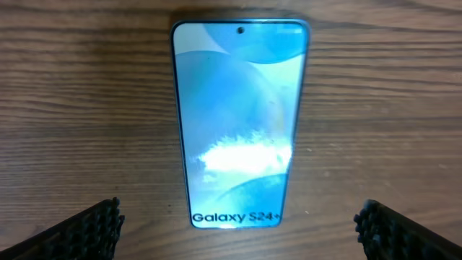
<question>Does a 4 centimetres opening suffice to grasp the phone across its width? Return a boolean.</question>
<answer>false</answer>
